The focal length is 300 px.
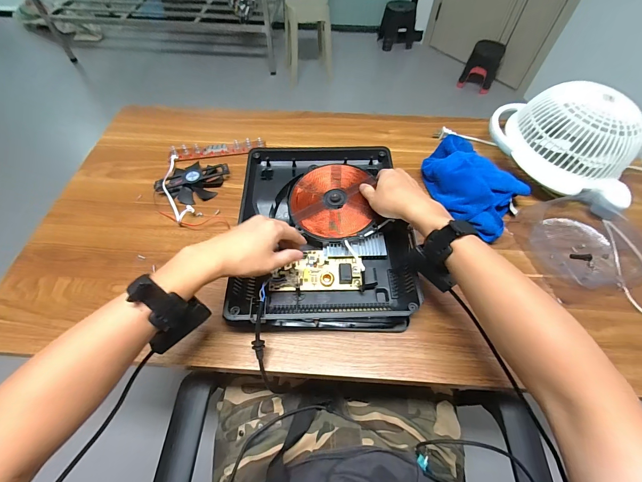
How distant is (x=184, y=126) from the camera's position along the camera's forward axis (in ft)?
2.334

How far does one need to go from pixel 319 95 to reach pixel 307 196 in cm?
214.6

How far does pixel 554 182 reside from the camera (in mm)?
567

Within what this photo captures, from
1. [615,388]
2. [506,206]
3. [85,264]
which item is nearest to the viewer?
[615,388]

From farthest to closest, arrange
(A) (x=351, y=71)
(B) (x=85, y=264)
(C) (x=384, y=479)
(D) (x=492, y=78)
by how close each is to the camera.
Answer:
1. (A) (x=351, y=71)
2. (D) (x=492, y=78)
3. (B) (x=85, y=264)
4. (C) (x=384, y=479)

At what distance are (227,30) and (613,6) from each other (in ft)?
7.168

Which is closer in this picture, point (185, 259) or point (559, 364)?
point (559, 364)

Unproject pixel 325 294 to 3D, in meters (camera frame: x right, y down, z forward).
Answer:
(0.007, 0.081, 0.462)

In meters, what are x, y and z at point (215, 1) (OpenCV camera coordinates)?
(-0.722, -1.643, 2.085)

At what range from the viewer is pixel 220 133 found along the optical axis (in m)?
0.713

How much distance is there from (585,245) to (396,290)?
0.370m

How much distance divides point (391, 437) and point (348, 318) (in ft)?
0.765

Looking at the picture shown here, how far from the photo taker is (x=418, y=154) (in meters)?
0.662

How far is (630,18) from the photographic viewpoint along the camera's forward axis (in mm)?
1231

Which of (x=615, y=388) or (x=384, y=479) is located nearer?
(x=615, y=388)

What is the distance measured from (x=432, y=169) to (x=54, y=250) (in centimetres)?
69.5

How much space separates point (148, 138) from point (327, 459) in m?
0.724

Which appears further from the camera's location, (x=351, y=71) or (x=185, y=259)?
(x=351, y=71)

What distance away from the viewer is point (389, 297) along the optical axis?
464mm

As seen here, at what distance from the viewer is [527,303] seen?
28.8 cm

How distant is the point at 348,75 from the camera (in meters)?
2.451

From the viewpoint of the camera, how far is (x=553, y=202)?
539mm

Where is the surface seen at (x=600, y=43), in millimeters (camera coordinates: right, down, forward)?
(1273, -899, 1385)
